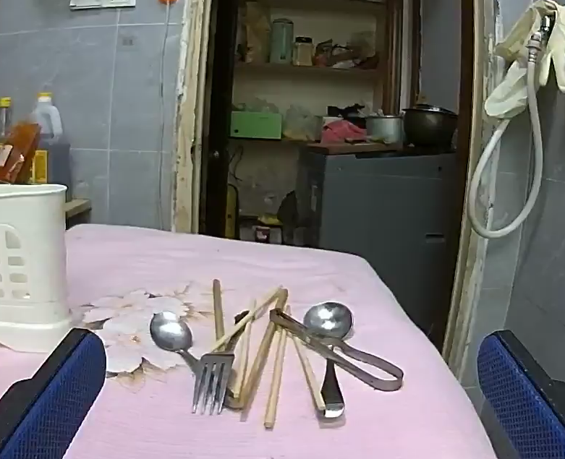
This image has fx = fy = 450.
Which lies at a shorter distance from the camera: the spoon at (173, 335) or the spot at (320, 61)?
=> The spoon at (173, 335).
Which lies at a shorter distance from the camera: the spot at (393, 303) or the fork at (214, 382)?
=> The fork at (214, 382).
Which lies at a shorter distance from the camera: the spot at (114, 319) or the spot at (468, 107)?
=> The spot at (114, 319).
